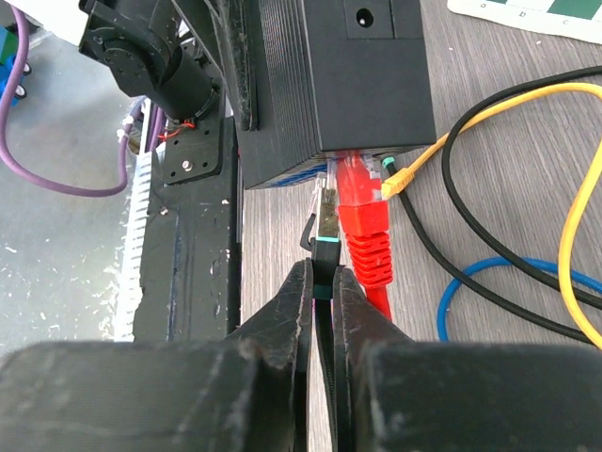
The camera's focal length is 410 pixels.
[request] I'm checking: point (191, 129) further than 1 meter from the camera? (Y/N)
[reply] N
